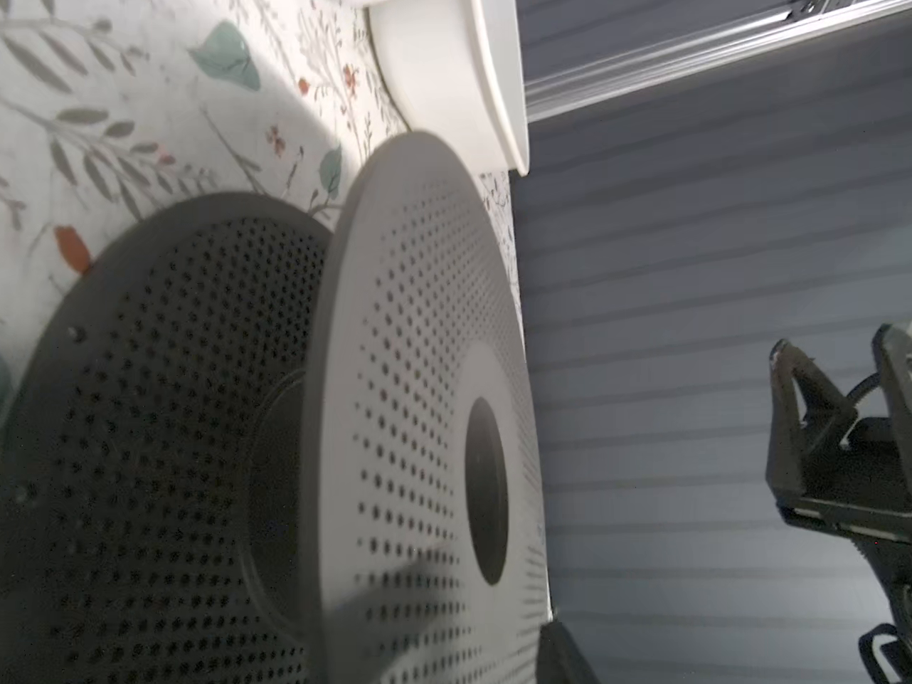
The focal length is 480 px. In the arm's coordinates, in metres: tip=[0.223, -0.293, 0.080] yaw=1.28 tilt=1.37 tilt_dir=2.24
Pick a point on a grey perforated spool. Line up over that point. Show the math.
Grey perforated spool: pixel (422, 494)
Spot straight below the gripper: (440, 655)
Gap right in the picture ≈ -0.013 m
Gap up in the picture ≈ 0.026 m
Picture right, in the arm's axes = (cos(yaw), sin(yaw)) = (cos(1.28), sin(1.28)) = (0.287, 0.958)
Picture up, in the arm's axes = (-sin(yaw), cos(yaw)) = (-0.958, 0.287)
Move = gap right × picture right + gap up × picture up = -0.013 × (0.287, 0.958) + 0.026 × (-0.958, 0.287) = (-0.029, -0.005) m
Target = tip + move = (0.223, -0.293) + (-0.029, -0.005) = (0.194, -0.298) m
Distance to move = √((-0.029)² + (-0.005)²) = 0.029 m
Lined up before moving (within 0.02 m)? 0.029 ≥ 0.02, so no
